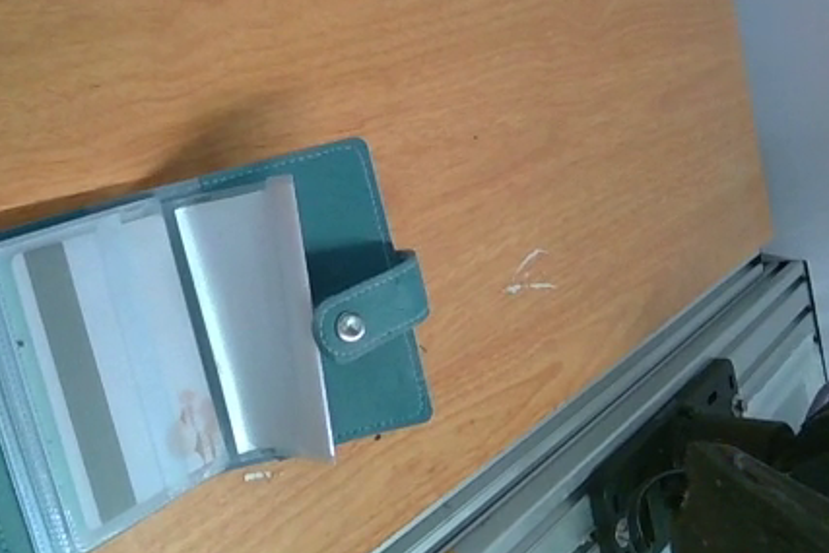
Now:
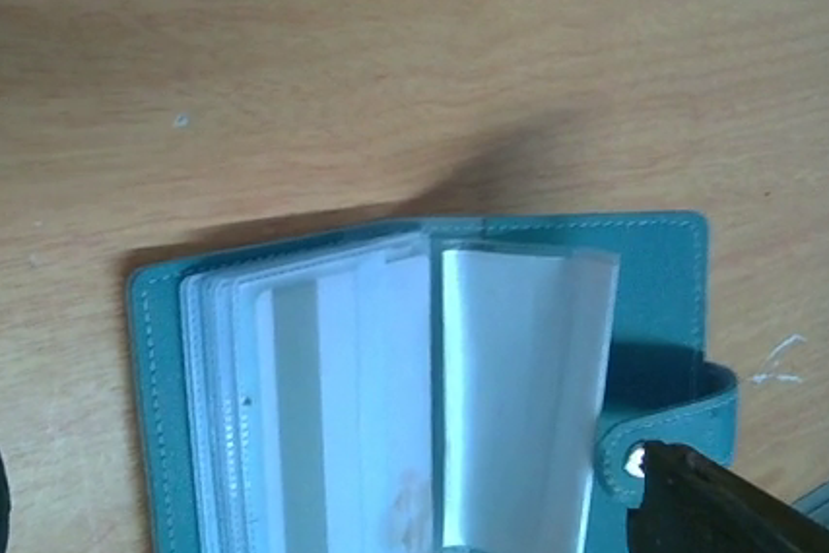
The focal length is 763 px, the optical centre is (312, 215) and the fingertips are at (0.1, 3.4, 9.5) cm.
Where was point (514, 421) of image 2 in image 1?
[260, 329]
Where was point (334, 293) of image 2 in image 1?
[80, 250]
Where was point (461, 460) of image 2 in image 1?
[232, 376]
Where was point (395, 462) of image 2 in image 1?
[171, 384]
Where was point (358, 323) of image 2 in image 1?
[106, 271]
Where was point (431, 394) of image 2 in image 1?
[193, 327]
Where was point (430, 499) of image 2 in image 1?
[213, 413]
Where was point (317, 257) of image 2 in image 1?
[58, 224]
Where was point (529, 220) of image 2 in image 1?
[233, 170]
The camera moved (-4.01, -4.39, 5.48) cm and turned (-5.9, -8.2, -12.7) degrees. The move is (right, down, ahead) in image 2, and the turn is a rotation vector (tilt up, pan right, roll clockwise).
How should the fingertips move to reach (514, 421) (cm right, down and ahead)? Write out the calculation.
In image 1: (260, 329)
Lens distortion: small
Corrected for the turn = (260, 329) rotated by (5.9, 8.2, 12.7) degrees = (354, 248)
Parallax in y = 248 - 421 = -173 px
Pixels from centre = 248 - 215 = 33 px
Depth = (focal length × move down - pixels from centre × move ahead) / parallax = (763 × (-4.39) - 33 × 5.48) / (-173) = (-3349.57 - 180.84) / (-173) = -3530.41 / (-173) = 20.4 cm
Right of the camera = (x - centre x) × depth / focal length = (514 - 312) × 20.4 / 763 = 5.4 cm
Down from the camera = (y - centre y) × depth / focal length = (421 - 215) × 20.4 / 763 = 5.5 cm
Offset = (right, down, depth) - fingertips = (5.4, 5.5, 20.4) - (0.1, 3.4, 9.5) = (5.3, 2.1, 10.9) cm
Between the fingers? no
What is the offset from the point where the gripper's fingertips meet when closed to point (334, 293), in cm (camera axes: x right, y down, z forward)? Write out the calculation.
In image 1: (80, 250)
Lens distortion: small
Corrected for the turn = (80, 250) rotated by (5.9, 8.2, 12.7) degrees = (200, 133)
Parallax in y = 133 - 293 = -160 px
Pixels from centre = 133 - 215 = -82 px
Depth = (focal length × move down - pixels from centre × move ahead) / parallax = (763 × (-4.39) - (-82) × 5.48) / (-160) = (-3349.57 - (-449.36)) / (-160) = -2900.21 / (-160) = 18.1 cm
Right of the camera = (x - centre x) × depth / focal length = (334 - 312) × 18.1 / 763 = 0.5 cm
Down from the camera = (y - centre y) × depth / focal length = (293 - 215) × 18.1 / 763 = 1.9 cm
Offset = (right, down, depth) - fingertips = (0.5, 1.9, 18.1) - (0.1, 3.4, 9.5) = (0.4, -1.5, 8.6) cm
Between the fingers? no
